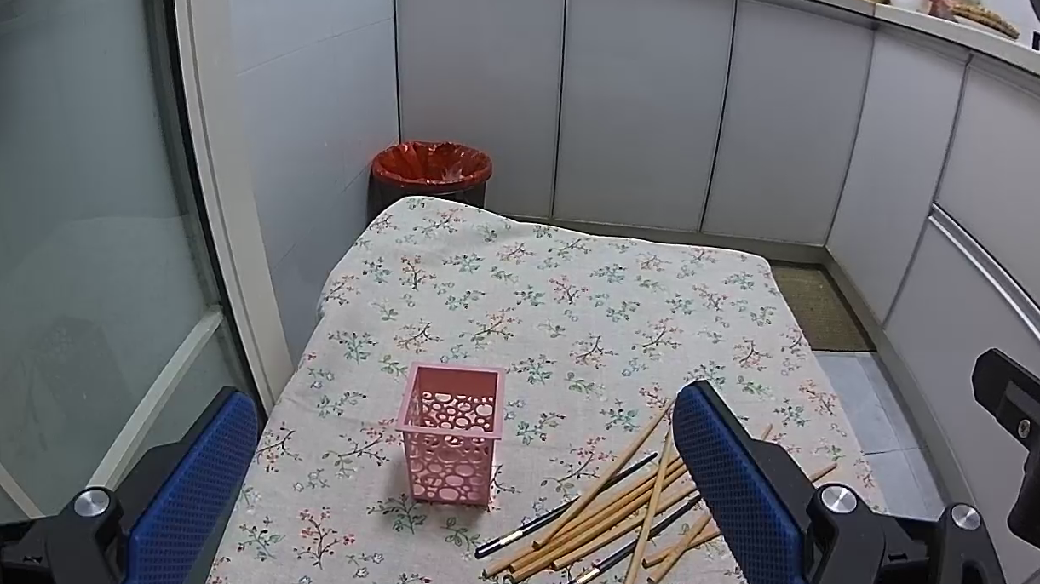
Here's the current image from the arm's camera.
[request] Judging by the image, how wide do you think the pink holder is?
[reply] Around 2.9in.
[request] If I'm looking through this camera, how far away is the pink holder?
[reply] Around 14.5in.
